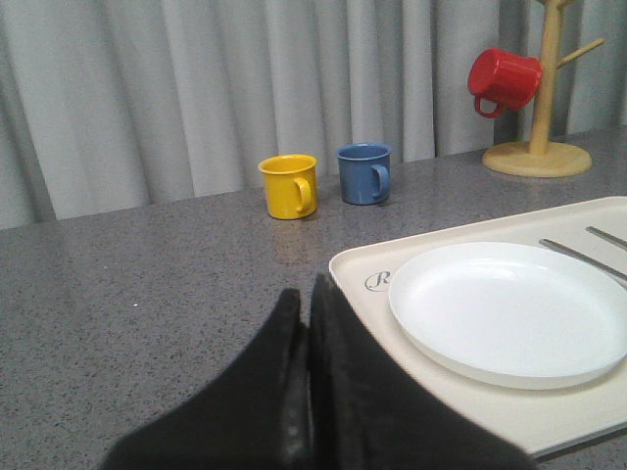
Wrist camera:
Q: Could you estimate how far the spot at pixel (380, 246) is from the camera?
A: The spot at pixel (380, 246) sits about 51.3 cm away.
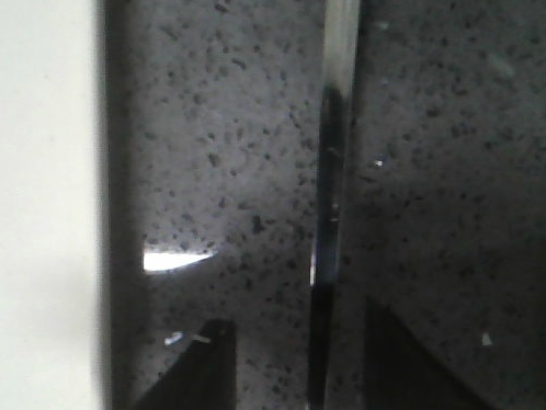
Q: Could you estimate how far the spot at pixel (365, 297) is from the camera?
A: The spot at pixel (365, 297) sits about 14.0 cm away.
